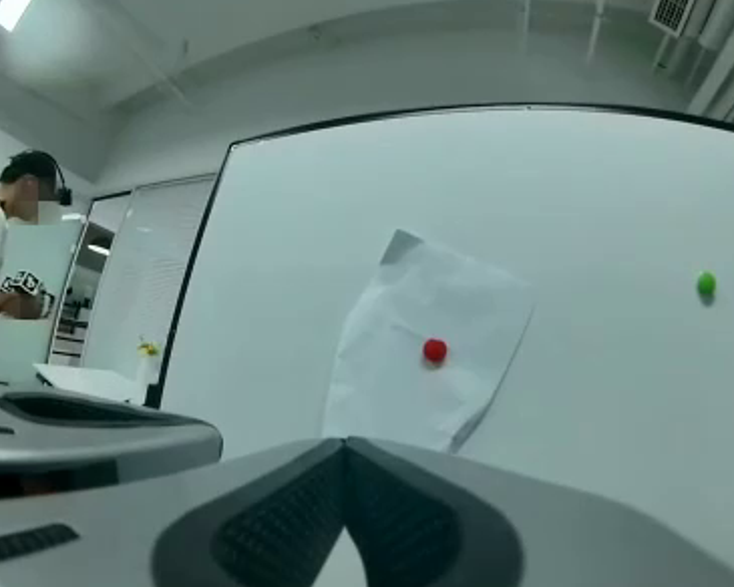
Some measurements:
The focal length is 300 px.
dist the surface at <169, 171> to the surface at <302, 232>?
Options: 2.26 metres | 4.80 metres
2.26 metres
In this image, is the surface at <302, 232> over 0.8 metres away from the camera?
Options: Yes | No
No
what depth is the surface at <455, 75> at
Options: 0.74 metres | 0.37 metres | 1.50 metres | 3.03 metres
1.50 metres
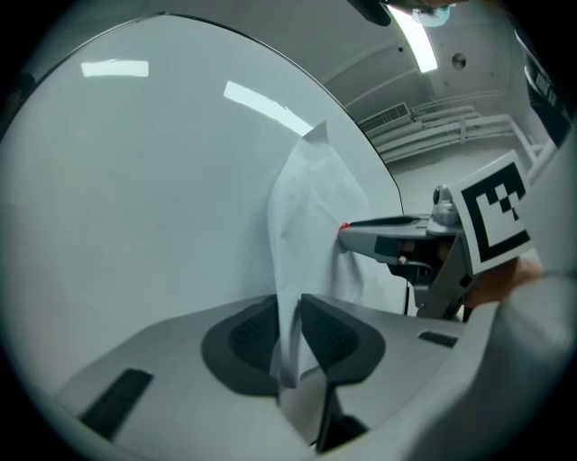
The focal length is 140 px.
dist the surface at <348, 279> to the surface at <243, 270>?
Options: 0.14 metres | 0.08 metres
0.14 metres
In this image, is the surface at <373, 238> over 0.07 metres away from the camera?
Options: Yes | No
Yes
what depth is the surface at <192, 301> at
Options: 0.05 metres | 0.11 metres | 0.18 metres | 0.07 metres
0.07 metres
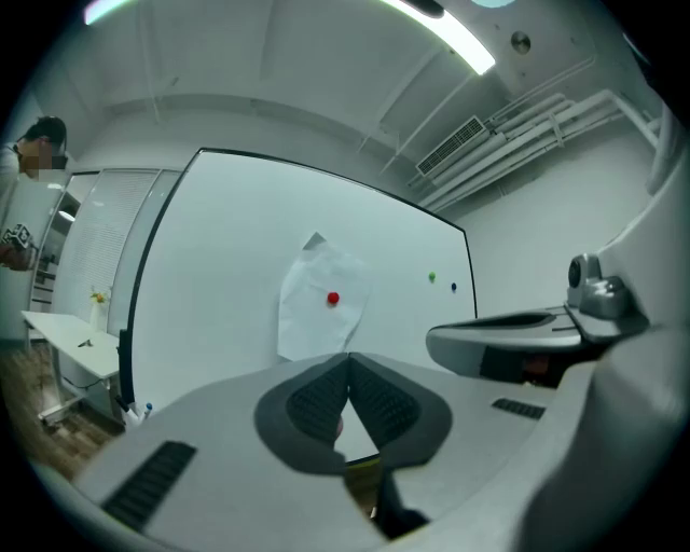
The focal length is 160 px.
dist the surface at <426, 164> to the surface at <452, 352>?
Options: 0.88 metres | 3.15 metres | 1.35 metres | 2.06 metres
2.06 metres
In this image, is the surface at <412, 151> over 2.6 metres away from the camera?
Options: No | Yes
No
what depth is the surface at <452, 352> at
Options: 0.38 metres | 0.23 metres | 0.14 metres | 0.09 metres
0.09 metres
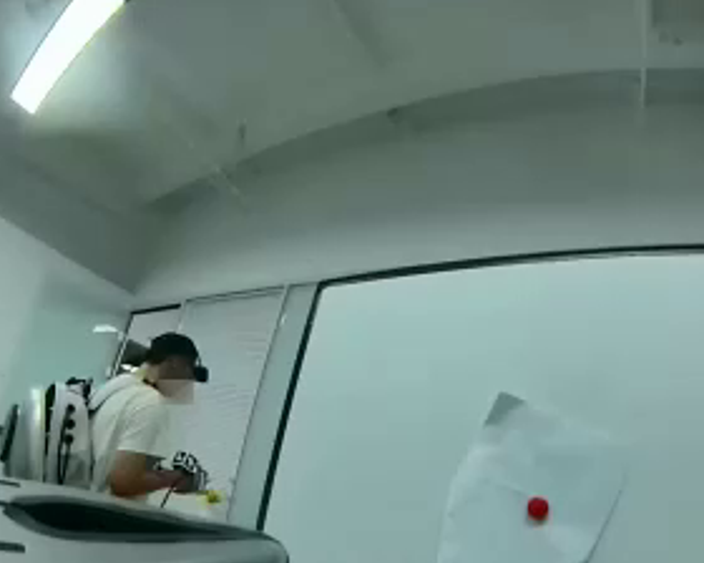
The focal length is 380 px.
dist the surface at <373, 257> to the surface at <282, 393>?
Options: 0.84 metres | 0.40 metres
0.84 metres
In this image, is the surface at <240, 340> over 1 metre away from the camera?
Options: Yes | No
Yes
what depth is the surface at <373, 257> at
Options: 3.98 metres | 2.04 metres | 7.76 metres
2.04 metres
